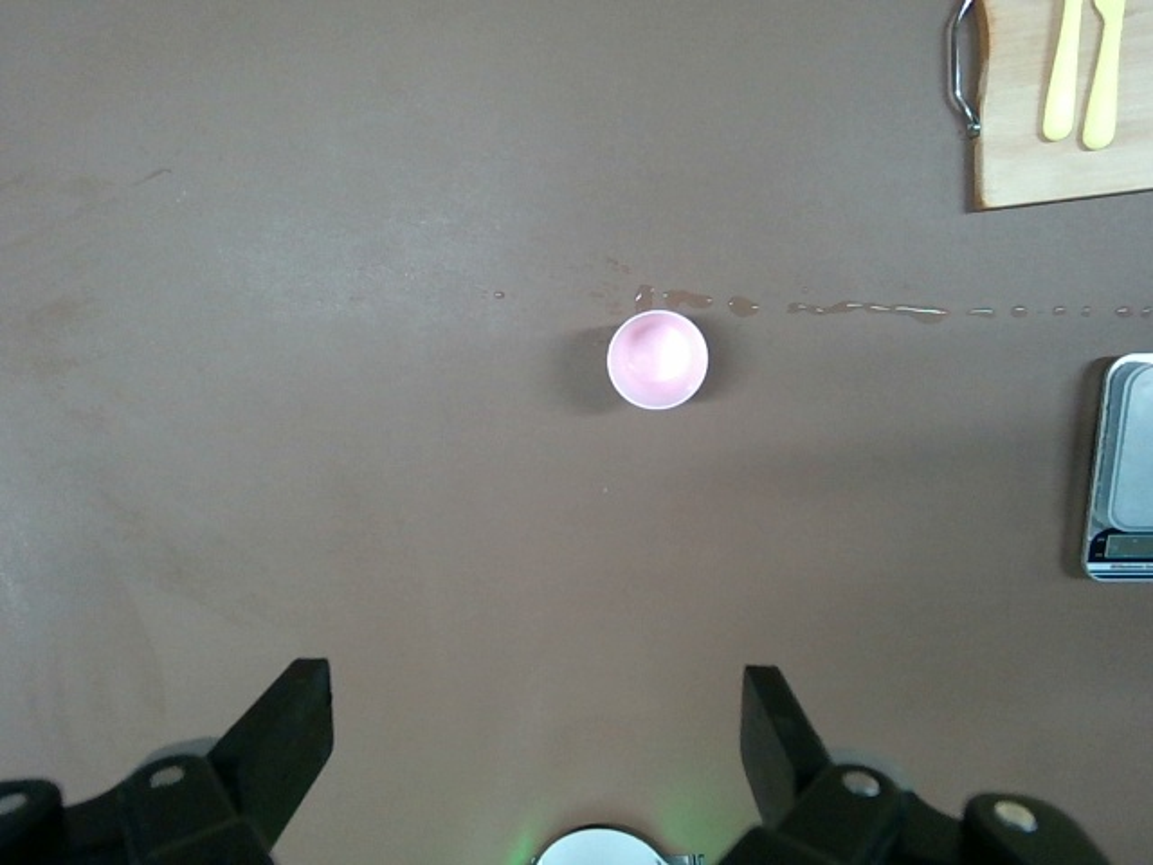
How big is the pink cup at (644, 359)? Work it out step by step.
Actual size ≈ 8.0 cm
Edges: (608, 359), (707, 359)
Size in pixels = 707 - 608 = 99 px
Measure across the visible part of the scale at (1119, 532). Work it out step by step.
Actual size ≈ 19.7 cm
Edges: (1117, 361), (1117, 579)
Size in pixels = 579 - 361 = 218 px
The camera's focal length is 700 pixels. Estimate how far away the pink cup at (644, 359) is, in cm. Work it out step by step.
Distance = focal length × actual size / size in pixels = 700 × 8.0 / 99 = 56.6 cm
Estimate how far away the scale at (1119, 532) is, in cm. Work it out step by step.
Distance = focal length × actual size / size in pixels = 700 × 19.7 / 218 = 63.3 cm
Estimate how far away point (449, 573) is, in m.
0.67
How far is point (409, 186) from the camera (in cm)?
60.2
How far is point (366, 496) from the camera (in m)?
0.66
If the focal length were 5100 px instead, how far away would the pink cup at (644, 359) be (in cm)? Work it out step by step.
Distance = focal length × actual size / size in pixels = 5100 × 8.0 / 99 = 412.1 cm
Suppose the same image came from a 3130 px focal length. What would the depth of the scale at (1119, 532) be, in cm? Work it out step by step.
Distance = focal length × actual size / size in pixels = 3130 × 19.7 / 218 = 282.8 cm
